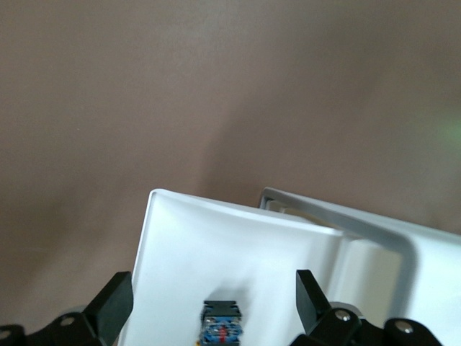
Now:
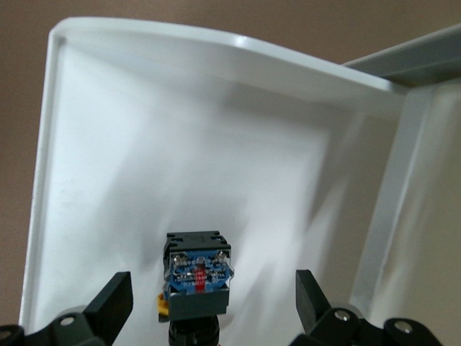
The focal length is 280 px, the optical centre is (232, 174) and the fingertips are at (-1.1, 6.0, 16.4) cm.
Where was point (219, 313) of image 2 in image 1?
out of view
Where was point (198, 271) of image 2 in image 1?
[221, 329]
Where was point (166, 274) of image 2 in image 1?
[202, 330]
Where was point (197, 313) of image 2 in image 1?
out of view
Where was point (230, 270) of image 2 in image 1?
[241, 330]
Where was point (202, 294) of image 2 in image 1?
[223, 344]
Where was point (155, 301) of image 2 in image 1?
[193, 345]
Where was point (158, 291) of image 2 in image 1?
[195, 338]
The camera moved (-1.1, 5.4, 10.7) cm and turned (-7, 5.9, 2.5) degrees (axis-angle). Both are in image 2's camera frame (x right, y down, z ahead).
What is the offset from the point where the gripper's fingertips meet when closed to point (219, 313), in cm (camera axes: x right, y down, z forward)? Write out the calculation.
Match in image 1: out of view, so can't triangulate
Estimated depth ≈ 15.1 cm
Right of the camera = (x - centre x) × depth / focal length = (219 - 232) × 15.1 / 280 = -0.7 cm
Down from the camera = (y - centre y) × depth / focal length = (313 - 174) × 15.1 / 280 = 7.5 cm
From the fingertips = (right, down, depth) - fingertips = (-0.7, 7.5, 15.1) - (-1.1, 6.0, 16.4) = (0.4, 1.5, -1.3) cm
Is that point where the fingertips would close? maybe
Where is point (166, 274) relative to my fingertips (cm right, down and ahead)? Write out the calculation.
Match in image 1: (202, 330)
Lens distortion: small
Without the rotation = (202, 330) rotated by (7, -5.9, -2.5) degrees = (181, 291)
Parallax in y = 291 - 274 = 17 px
Pixels from centre = 291 - 174 = 117 px
Depth = (focal length × move down - pixels from centre × move ahead) / parallax = (280 × 5.4 - 117 × 10.7) / 17 = (1512 - 1251.9) / 17 = 260.1 / 17 = 15.3 cm
Right of the camera = (x - centre x) × depth / focal length = (166 - 232) × 15.3 / 280 = -3.6 cm
Down from the camera = (y - centre y) × depth / focal length = (274 - 174) × 15.3 / 280 = 5.5 cm
From the fingertips = (right, down, depth) - fingertips = (-3.6, 5.5, 15.3) - (-1.1, 6.0, 16.4) = (-2.5, -0.5, -1.1) cm
Is that point where the fingertips would close? maybe
